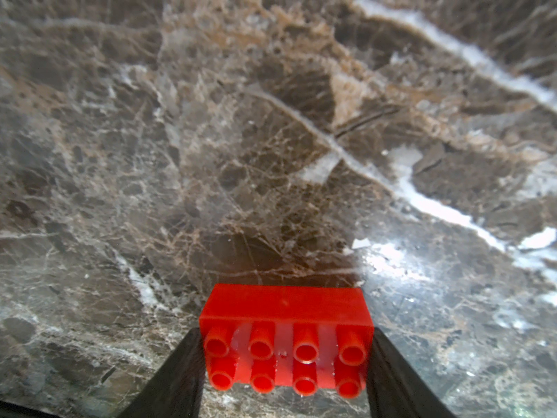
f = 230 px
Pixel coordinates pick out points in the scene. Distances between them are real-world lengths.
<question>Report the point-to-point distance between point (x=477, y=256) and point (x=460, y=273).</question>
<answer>9 millimetres</answer>
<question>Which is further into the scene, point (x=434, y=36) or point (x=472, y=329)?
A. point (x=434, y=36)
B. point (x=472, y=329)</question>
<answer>B. point (x=472, y=329)</answer>
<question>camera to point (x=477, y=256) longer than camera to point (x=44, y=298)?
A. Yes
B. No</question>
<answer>B. No</answer>
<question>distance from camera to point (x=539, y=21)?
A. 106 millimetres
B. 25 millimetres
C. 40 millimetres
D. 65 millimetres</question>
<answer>D. 65 millimetres</answer>
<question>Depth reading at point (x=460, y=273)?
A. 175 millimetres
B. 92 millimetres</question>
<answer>B. 92 millimetres</answer>
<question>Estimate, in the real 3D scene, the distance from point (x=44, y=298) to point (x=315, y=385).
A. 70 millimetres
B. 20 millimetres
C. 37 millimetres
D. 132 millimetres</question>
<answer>D. 132 millimetres</answer>
